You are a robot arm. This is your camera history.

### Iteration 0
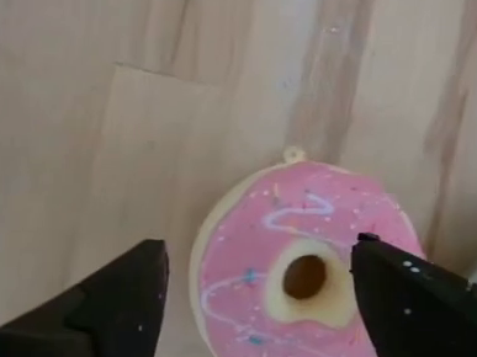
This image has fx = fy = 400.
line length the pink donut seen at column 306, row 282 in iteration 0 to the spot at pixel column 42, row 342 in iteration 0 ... 10.1 cm.
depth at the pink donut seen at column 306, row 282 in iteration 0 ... 13.3 cm.

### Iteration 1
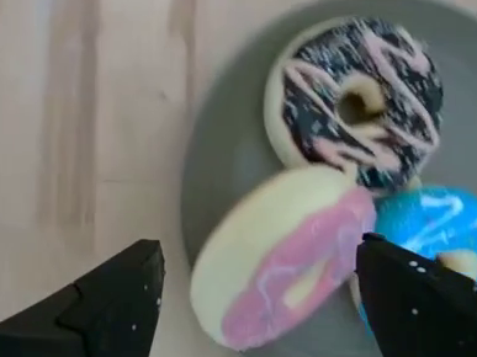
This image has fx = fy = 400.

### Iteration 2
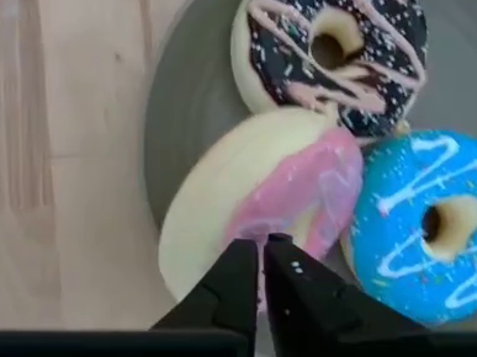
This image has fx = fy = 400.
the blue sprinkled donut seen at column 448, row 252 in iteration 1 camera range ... 17.1 cm.

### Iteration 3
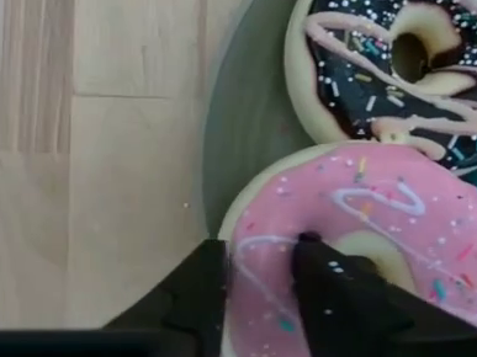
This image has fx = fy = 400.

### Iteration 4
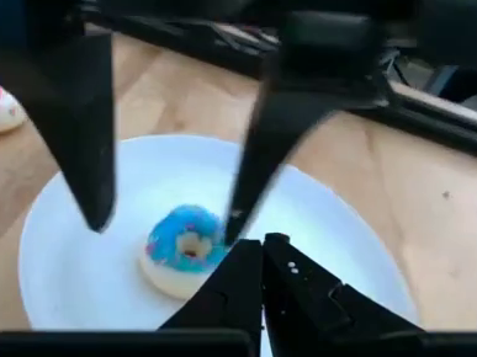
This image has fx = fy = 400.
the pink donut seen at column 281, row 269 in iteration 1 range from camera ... 14.1 cm.
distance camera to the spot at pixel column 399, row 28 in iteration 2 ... 15.7 cm.
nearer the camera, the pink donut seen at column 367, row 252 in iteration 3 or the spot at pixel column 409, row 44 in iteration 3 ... The pink donut seen at column 367, row 252 in iteration 3.
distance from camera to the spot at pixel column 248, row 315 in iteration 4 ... 6.2 cm.
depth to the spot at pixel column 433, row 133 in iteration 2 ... 16.1 cm.
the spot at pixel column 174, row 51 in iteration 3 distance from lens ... 14.5 cm.
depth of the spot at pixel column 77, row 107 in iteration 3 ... 14.1 cm.
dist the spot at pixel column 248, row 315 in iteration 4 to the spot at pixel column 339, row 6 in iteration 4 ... 7.7 cm.
